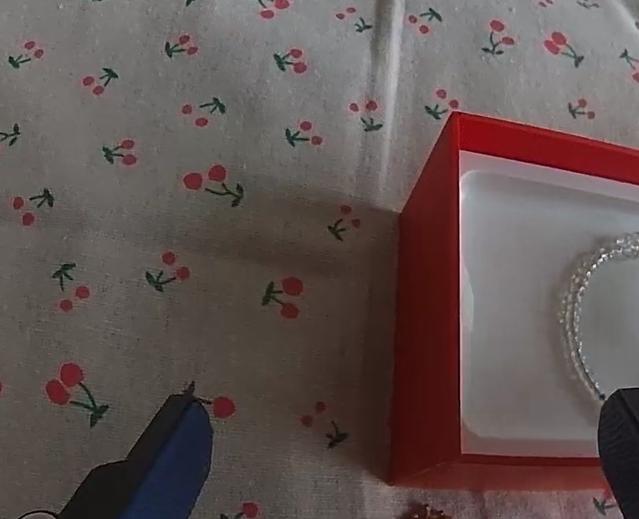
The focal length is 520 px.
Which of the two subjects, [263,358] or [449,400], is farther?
[263,358]

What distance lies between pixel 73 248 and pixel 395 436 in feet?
0.361

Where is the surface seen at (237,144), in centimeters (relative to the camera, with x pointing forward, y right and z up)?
(20.1, -2.8, 3.8)

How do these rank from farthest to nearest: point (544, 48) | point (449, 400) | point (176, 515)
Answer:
1. point (544, 48)
2. point (449, 400)
3. point (176, 515)

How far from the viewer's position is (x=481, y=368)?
15.4 cm

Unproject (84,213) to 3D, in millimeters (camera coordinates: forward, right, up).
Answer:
(182, -73, 13)

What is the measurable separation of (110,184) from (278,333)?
70 millimetres

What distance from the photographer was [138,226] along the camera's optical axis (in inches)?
7.22

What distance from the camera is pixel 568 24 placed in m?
0.239

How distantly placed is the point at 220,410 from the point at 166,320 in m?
0.030

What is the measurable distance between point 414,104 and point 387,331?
0.279 ft

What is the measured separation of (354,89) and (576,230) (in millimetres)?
94

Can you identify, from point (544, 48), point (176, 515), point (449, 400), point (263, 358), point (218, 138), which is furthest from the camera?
point (544, 48)

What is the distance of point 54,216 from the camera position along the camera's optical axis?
7.09 inches

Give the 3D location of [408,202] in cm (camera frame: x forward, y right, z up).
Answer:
(19.7, 2.9, 1.8)

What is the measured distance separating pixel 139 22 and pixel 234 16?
0.120 ft

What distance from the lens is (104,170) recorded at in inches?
7.43

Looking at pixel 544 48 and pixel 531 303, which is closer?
pixel 531 303

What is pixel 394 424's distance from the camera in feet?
0.574

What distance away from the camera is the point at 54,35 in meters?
0.207

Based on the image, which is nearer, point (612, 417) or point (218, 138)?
point (612, 417)

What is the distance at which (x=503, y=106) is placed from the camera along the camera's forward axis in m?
0.225

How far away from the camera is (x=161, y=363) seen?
0.168 m
